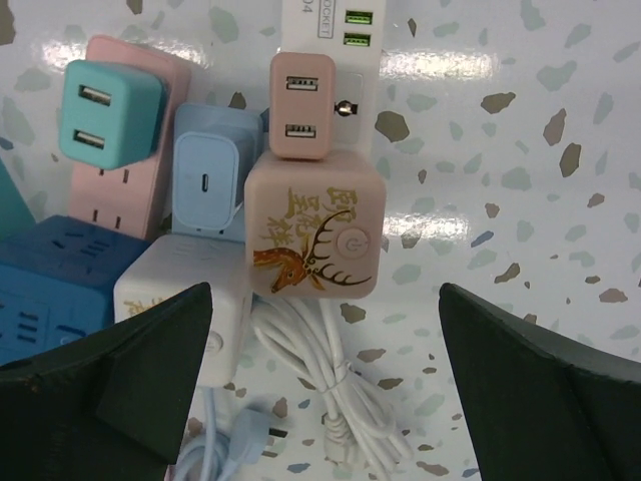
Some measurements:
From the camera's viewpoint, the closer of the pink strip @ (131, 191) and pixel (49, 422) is pixel (49, 422).
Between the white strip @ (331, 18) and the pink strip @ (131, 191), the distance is 13.7 centimetres.
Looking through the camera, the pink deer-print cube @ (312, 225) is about 15.8 centimetres away.
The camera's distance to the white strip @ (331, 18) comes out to 19.0 centimetres.
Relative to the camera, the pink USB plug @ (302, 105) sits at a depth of 15.4 centimetres.
